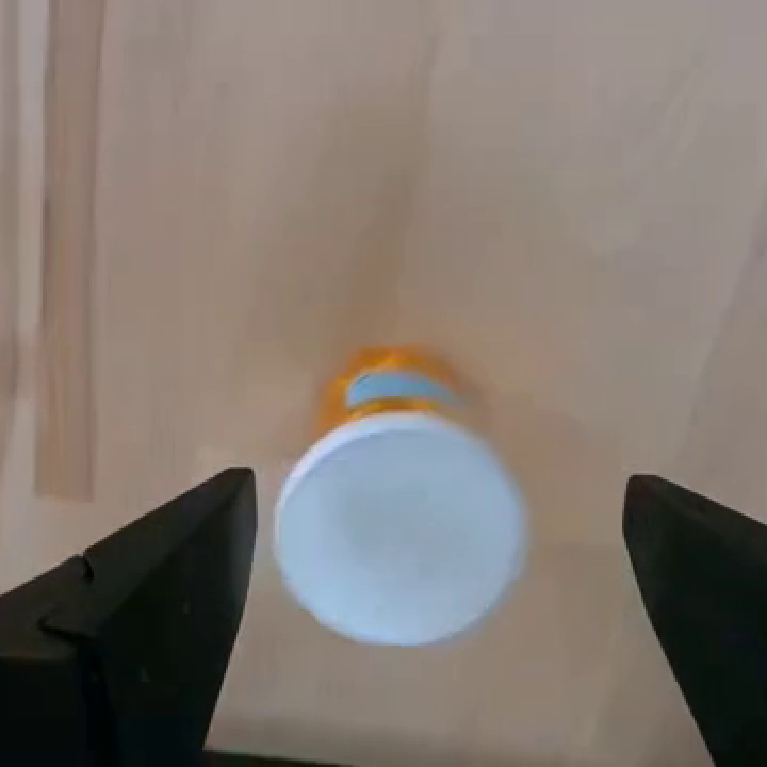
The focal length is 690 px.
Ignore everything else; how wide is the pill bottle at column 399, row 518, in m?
0.044 m.
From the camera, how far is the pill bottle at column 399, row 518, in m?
0.125 m.
